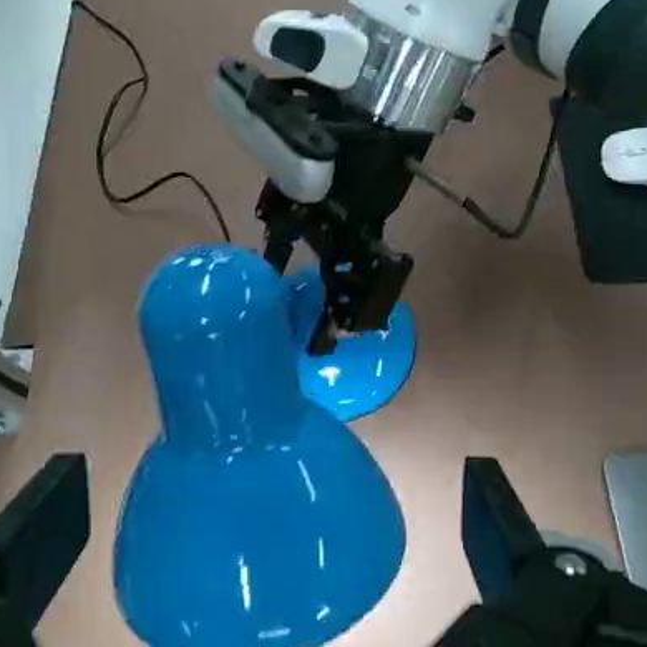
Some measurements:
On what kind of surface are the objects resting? The objects are resting on a smooth brown tabletop.
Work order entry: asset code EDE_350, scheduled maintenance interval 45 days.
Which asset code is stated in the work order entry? EDE_350
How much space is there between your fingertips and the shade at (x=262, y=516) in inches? 2.7 inches
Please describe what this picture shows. The picture shows a glossy blue desk lamp on a brown table, with a robotic arm and its black gripper reaching towards it from above.
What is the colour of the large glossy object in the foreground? Bright blue
